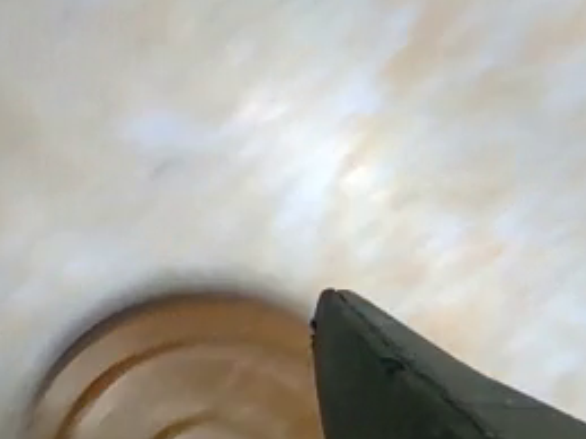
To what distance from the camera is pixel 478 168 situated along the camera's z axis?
0.28 metres

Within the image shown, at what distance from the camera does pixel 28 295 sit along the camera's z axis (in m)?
0.27

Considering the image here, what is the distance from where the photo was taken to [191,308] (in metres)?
0.27

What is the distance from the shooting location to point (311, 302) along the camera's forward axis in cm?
28.2

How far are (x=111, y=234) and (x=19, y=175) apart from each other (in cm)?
3.0

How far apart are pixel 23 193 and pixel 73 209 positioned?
0.01 meters

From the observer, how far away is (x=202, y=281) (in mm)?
274

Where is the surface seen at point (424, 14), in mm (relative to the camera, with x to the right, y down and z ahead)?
(33, -54, 267)

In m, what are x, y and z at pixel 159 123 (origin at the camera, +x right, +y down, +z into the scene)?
(-0.036, -0.026, 0.261)

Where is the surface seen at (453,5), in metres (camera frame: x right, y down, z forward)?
(0.040, -0.056, 0.268)

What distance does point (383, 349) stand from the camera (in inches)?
4.84

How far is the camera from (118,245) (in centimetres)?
26.7

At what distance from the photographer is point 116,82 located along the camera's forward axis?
0.26m

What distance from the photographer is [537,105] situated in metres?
0.28
